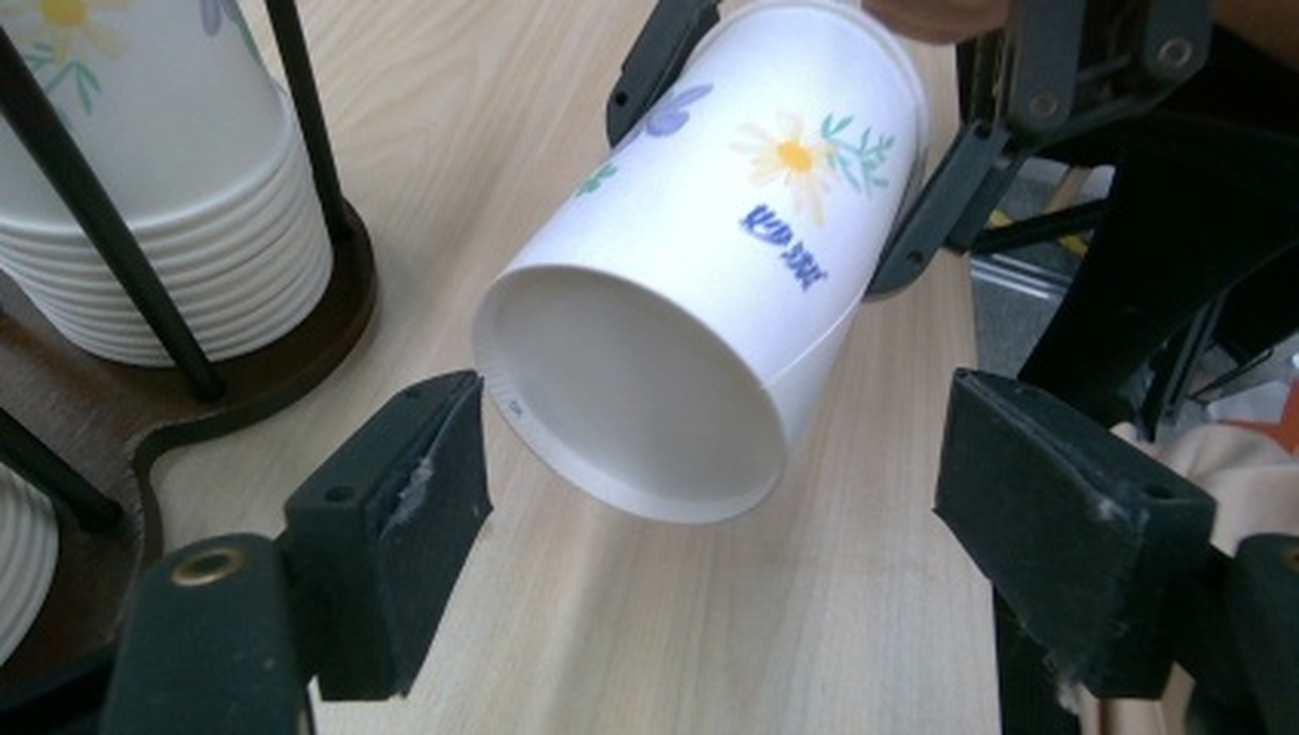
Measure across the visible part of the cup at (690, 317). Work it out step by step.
Actual span: about 9.9 cm
Endpoints: (560, 469), (908, 66)
Span in the image = sqrt((908 - 560)^2 + (469 - 66)^2) = 532 px
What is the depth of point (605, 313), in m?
0.09
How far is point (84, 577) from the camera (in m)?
0.15
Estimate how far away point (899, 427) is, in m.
0.23
